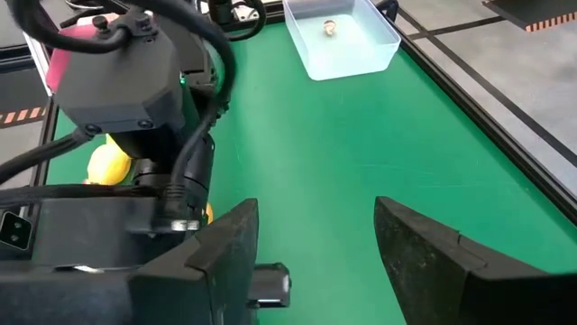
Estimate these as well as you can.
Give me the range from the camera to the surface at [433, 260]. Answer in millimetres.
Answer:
~70 mm.
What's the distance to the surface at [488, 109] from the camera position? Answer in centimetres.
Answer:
~187.8 cm.
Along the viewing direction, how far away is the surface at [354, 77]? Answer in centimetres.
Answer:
~61.8 cm.
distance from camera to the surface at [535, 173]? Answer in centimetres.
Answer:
~45.9 cm.
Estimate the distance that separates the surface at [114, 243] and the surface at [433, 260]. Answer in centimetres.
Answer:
~14.7 cm.
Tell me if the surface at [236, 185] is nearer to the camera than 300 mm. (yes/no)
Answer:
No.
